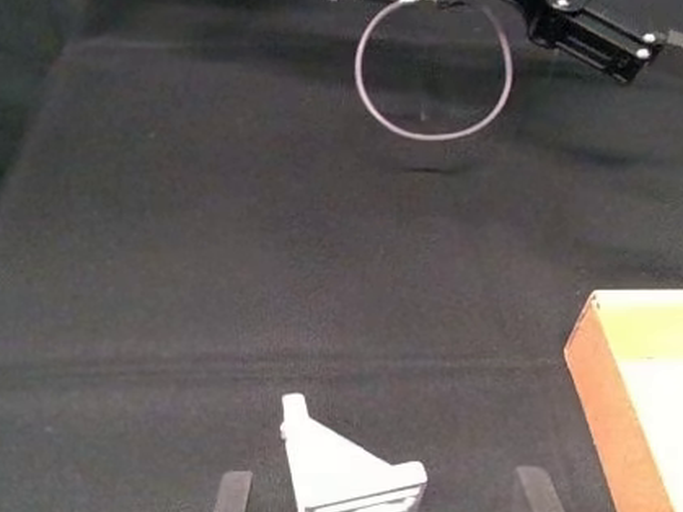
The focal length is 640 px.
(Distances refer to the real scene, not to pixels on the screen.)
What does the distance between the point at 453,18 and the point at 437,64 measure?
0.07 metres

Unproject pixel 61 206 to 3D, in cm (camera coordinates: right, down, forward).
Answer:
(-14.2, -2.5, 32.3)

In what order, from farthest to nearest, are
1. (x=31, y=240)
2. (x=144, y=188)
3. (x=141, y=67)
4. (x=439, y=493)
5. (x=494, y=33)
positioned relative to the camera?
(x=494, y=33) > (x=141, y=67) > (x=144, y=188) > (x=31, y=240) > (x=439, y=493)

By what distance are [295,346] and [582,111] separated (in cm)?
25.8

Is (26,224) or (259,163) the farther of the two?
(259,163)

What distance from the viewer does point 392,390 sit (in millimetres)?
262

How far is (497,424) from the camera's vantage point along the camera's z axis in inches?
10.00

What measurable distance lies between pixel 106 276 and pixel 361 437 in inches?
5.45

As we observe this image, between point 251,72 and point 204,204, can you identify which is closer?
point 204,204

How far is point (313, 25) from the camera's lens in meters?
0.46

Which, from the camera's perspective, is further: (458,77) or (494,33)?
(494,33)

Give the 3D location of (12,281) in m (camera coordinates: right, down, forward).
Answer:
(-0.149, 0.011, 0.288)

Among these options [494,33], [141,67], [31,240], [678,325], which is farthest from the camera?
[494,33]

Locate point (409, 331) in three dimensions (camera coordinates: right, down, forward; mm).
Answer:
(30, 33, 283)

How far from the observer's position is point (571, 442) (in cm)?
25.0

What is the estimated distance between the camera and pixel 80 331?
0.27 meters

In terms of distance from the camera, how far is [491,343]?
0.28 metres

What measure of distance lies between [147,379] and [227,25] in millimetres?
290

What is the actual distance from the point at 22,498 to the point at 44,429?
0.087 ft

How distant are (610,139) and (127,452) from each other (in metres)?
0.33

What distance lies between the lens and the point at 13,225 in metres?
0.31

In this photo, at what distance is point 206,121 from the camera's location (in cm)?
37.8

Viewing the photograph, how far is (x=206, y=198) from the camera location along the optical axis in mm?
333
